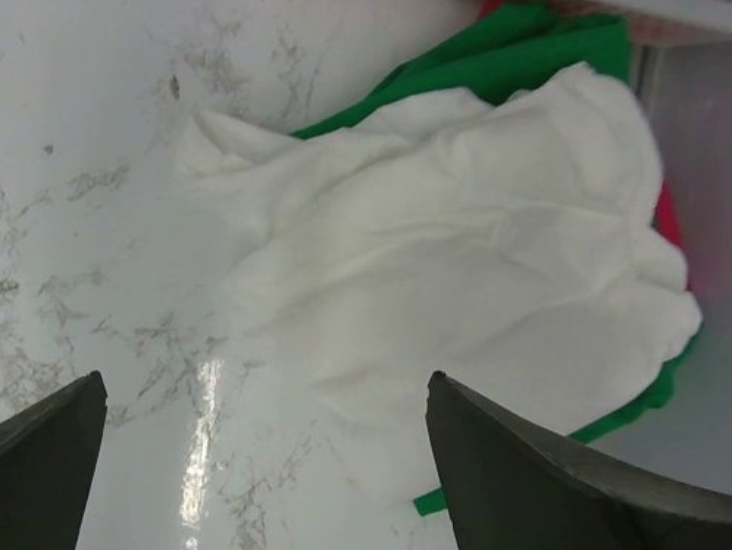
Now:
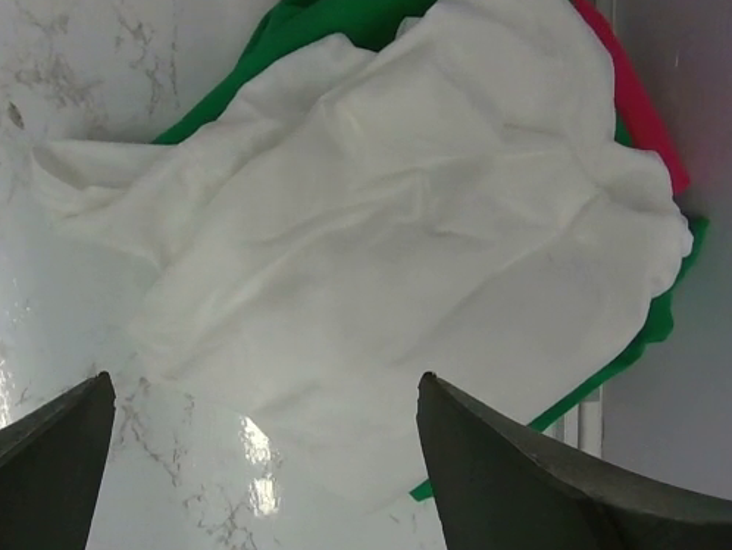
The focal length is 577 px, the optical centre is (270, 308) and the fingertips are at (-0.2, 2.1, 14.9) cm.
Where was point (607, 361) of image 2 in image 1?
[613, 409]
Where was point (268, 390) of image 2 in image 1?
[331, 365]
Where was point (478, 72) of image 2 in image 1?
[570, 141]
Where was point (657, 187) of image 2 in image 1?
[675, 278]
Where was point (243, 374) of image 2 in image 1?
[316, 343]
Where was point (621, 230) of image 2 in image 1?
[645, 299]
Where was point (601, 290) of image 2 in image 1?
[625, 344]
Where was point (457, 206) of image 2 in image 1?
[527, 243]
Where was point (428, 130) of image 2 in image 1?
[521, 175]
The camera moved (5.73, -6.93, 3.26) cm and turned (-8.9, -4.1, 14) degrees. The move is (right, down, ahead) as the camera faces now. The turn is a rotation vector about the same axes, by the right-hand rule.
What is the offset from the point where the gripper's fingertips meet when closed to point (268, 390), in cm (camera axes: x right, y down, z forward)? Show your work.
Same point in image 1: (331, 365)
Lens distortion: small
Corrected for the turn = (331, 365) rotated by (8.9, 4.1, -14) degrees = (374, 254)
Parallax in y = 254 − 390 = -136 px
Pixels from centre = 254 − 308 = -54 px
Depth = (focal length × move down − pixels from centre × move ahead) / parallax = (577 × (-6.93) − (-54) × 3.26) / (-136) = (-3998.61 − (-176.04)) / (-136) = -3822.57 / (-136) = 28.1 cm
Right of the camera = (x − centre x) × depth / focal length = (268 − 270) × 28.1 / 577 = -0.1 cm
Down from the camera = (y − centre y) × depth / focal length = (390 − 308) × 28.1 / 577 = 4.0 cm
Offset = (right, down, depth) − fingertips = (-0.1, 4.0, 28.1) − (-0.2, 2.1, 14.9) = (0.1, 1.9, 13.2) cm
Between the fingers? no
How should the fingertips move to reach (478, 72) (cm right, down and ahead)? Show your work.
Same point in image 1: (570, 141)
Lens distortion: small
Corrected for the turn = (570, 141) rotated by (8.9, 4.1, -14) degrees = (581, -53)
Parallax in y = -53 − 72 = -125 px
Pixels from centre = -53 − 308 = -361 px
Depth = (focal length × move down − pixels from centre × move ahead) / parallax = (577 × (-6.93) − (-361) × 3.26) / (-125) = (-3998.61 − (-1176.86)) / (-125) = -2821.75 / (-125) = 22.6 cm
Right of the camera = (x − centre x) × depth / focal length = (478 − 270) × 22.6 / 577 = 8.1 cm
Down from the camera = (y − centre y) × depth / focal length = (72 − 308) × 22.6 / 577 = -9.2 cm
Offset = (right, down, depth) − fingertips = (8.1, -9.2, 22.6) − (-0.2, 2.1, 14.9) = (8.3, -11.3, 7.7) cm
Between the fingers? no
